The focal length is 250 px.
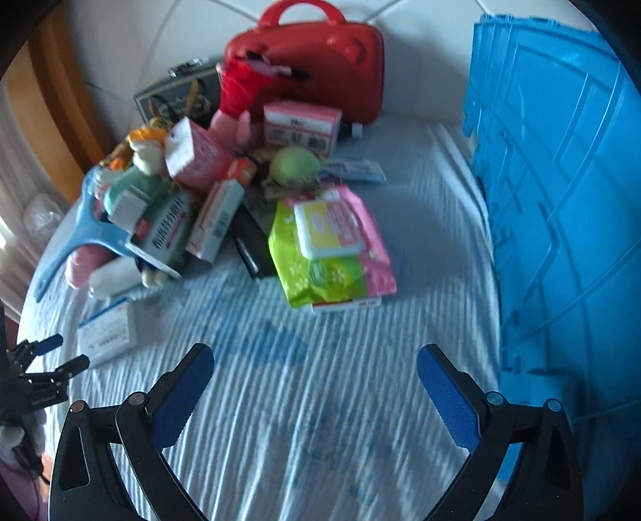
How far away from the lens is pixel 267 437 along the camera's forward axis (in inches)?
7.42

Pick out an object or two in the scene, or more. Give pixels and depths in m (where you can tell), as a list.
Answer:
- red case [313, 60]: 0.297 m
- blue crate [561, 200]
- tablet box [106, 337]
- green-and-pink wipes pack [333, 249]: 0.234 m
- dark tin [176, 92]: 0.379 m

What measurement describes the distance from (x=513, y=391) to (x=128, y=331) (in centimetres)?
41.9

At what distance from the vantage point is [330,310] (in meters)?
0.247

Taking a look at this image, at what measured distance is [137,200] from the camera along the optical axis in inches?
8.81

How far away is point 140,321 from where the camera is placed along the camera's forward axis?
256 millimetres

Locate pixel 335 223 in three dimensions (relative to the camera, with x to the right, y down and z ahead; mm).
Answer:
(20, -52, 258)

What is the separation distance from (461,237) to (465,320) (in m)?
0.118

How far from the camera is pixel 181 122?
255 mm

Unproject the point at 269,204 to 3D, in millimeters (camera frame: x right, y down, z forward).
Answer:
(-66, -95, 336)

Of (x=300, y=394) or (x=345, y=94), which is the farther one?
(x=345, y=94)

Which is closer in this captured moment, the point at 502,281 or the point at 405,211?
the point at 502,281

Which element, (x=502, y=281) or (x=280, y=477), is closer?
(x=280, y=477)

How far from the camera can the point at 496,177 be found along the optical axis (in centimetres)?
22.6

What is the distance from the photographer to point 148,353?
23.4 cm

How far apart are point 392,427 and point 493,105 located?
36.8cm

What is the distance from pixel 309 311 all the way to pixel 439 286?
0.485 feet

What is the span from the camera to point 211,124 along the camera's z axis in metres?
0.333
